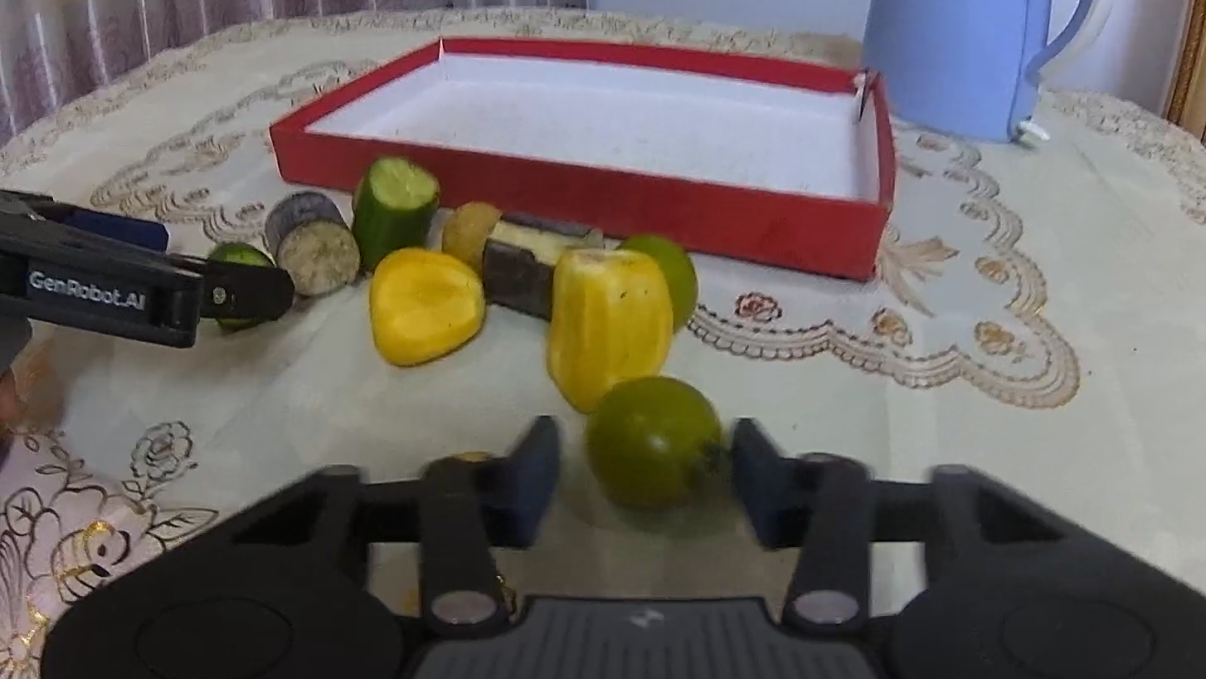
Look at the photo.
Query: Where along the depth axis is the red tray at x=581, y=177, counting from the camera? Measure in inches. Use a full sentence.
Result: Looking through the camera, the red tray at x=581, y=177 is about 9.8 inches away.
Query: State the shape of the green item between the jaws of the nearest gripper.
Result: Round, like a ball
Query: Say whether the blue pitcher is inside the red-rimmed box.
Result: No, it isn't.
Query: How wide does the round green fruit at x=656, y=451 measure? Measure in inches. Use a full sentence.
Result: The span of the round green fruit at x=656, y=451 from edge to edge is 1.2 inches.
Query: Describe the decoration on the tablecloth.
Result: It has flowers and scalloped, lace-like borders on a pale background.
